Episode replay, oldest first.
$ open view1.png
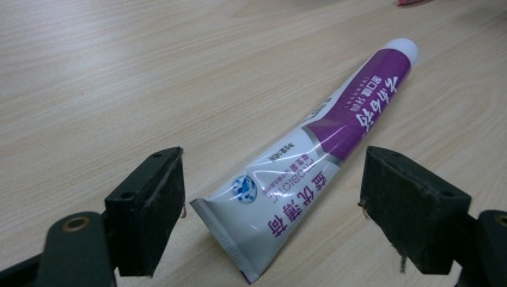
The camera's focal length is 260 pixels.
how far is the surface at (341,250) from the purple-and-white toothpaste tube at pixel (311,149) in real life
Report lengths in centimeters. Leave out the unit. 5.2
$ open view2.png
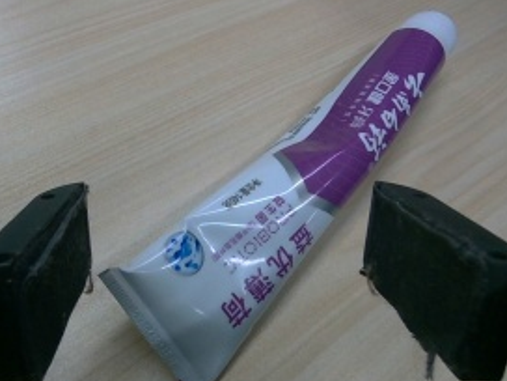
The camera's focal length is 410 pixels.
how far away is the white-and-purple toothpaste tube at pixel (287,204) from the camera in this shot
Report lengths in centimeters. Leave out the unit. 13.1
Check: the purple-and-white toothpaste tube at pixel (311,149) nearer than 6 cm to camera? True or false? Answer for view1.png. false
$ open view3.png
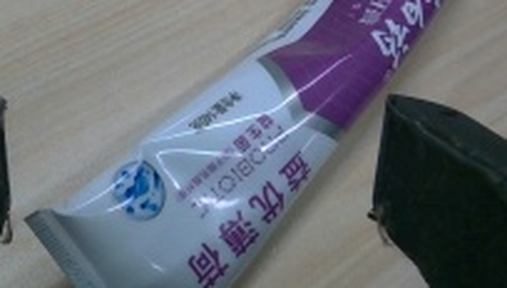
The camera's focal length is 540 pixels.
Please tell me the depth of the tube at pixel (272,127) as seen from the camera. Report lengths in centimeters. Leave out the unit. 13.0
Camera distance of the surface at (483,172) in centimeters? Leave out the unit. 7.9
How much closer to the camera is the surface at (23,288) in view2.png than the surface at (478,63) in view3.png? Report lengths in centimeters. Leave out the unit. 13.5
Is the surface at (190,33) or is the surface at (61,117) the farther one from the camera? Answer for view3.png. surface at (190,33)
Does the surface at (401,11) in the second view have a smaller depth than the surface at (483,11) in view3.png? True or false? false
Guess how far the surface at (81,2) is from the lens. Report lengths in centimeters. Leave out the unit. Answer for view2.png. 20.0
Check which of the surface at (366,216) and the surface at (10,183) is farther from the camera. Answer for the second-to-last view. surface at (366,216)
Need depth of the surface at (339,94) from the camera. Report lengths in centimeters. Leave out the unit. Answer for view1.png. 16.8
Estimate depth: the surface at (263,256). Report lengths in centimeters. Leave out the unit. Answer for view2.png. 12.3
